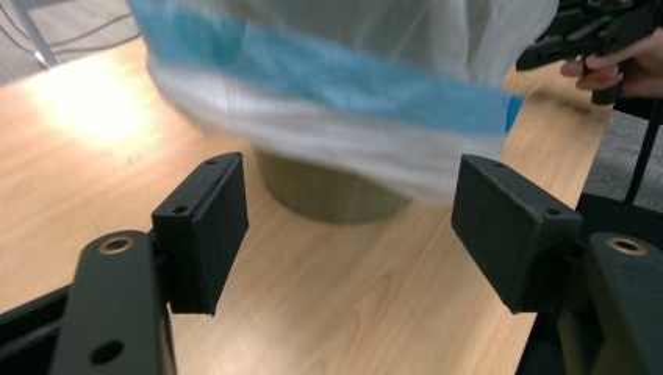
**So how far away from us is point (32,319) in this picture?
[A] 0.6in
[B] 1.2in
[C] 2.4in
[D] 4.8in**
[C] 2.4in

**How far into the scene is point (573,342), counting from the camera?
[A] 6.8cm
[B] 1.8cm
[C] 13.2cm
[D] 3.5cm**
[A] 6.8cm

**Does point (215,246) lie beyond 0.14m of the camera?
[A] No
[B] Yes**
[A] No

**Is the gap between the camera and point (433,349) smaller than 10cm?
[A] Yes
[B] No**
[B] No

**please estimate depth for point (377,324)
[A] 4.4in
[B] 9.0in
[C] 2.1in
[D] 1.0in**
[B] 9.0in

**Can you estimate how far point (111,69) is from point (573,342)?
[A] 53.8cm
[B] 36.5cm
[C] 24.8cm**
[A] 53.8cm

